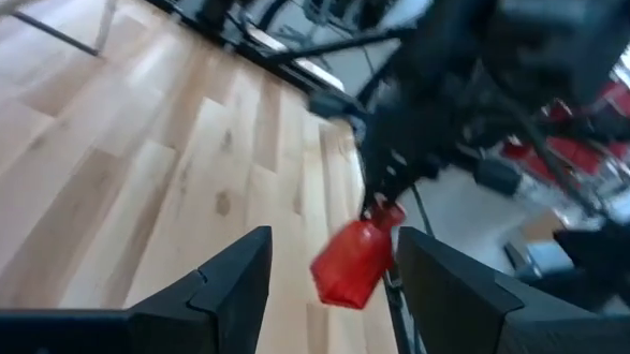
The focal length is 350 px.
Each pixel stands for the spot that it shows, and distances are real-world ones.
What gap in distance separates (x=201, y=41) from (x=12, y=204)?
464 millimetres

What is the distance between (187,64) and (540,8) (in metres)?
0.509

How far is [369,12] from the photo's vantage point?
2.869 m

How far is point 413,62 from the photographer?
0.833 feet

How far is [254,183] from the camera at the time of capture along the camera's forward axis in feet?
1.556

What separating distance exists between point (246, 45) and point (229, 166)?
1.119 feet

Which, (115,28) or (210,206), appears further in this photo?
(115,28)

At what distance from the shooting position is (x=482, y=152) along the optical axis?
0.859 feet

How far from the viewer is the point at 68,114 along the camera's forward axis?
1.212 feet

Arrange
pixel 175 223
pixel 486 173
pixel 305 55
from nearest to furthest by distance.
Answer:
1. pixel 486 173
2. pixel 175 223
3. pixel 305 55

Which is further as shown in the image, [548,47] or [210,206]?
[210,206]

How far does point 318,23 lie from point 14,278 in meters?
3.097

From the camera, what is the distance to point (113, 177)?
0.352m

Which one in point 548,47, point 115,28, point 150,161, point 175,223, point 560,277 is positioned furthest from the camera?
point 560,277

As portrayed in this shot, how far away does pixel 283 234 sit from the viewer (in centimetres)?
44.3

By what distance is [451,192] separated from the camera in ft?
10.950

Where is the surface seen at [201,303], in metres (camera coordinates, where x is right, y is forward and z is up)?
(-0.020, 0.060, -0.022)

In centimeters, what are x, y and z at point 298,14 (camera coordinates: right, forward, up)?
(-14.2, 304.4, 141.9)

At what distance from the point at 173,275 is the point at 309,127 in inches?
16.42

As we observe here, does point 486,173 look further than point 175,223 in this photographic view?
No

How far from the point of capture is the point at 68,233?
0.291 meters

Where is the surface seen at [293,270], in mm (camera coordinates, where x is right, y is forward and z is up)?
(-26, 412, -112)

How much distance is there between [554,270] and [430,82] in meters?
1.239
